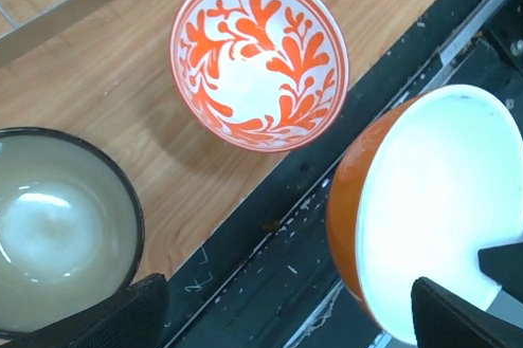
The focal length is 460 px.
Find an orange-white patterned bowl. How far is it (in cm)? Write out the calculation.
Pixel: (257, 50)
Endpoints: (170, 60), (347, 60)
Apparent span = 347 − 170 = 177 px
Real span ≈ 11.2 cm
Distance from the camera = focal length × real span / apparent span = 460 × 11.2 / 177 = 29.1 cm
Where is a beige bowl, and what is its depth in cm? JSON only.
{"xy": [28, 218], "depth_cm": 28.0}
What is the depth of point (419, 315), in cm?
14.0
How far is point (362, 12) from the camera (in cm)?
36.7
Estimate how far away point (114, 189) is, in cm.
26.1
